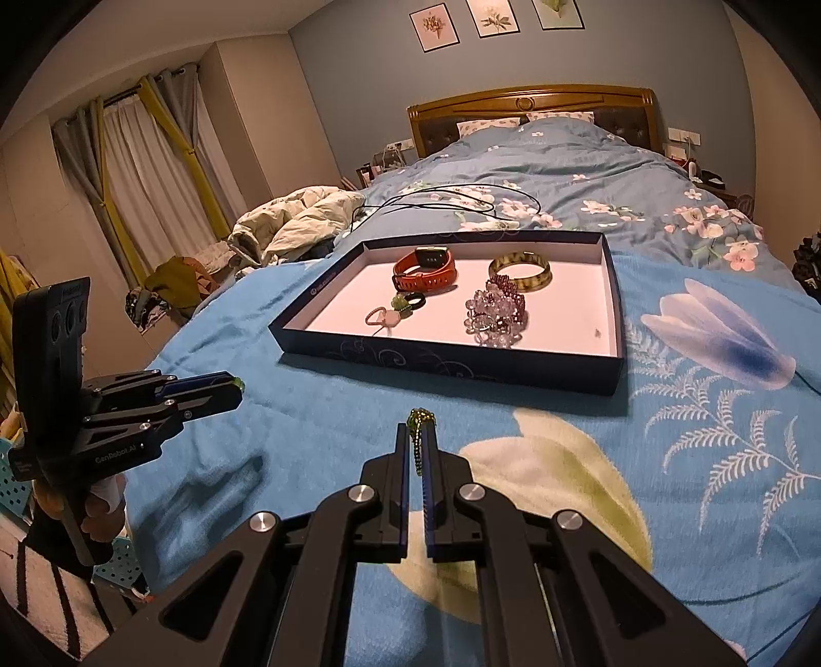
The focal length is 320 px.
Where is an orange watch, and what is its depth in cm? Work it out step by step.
Position in the image: (417, 283)
Endpoints: (392, 275), (454, 263)
Apparent span = sqrt((454 - 392)**2 + (275 - 263)**2) = 63 px
Physical span ~ 6.4 cm
Distance = focal length * physical span / apparent span = 320 * 6.4 / 63 = 32.5 cm
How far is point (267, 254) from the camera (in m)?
0.797
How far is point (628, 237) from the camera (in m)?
0.506
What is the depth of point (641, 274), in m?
0.239
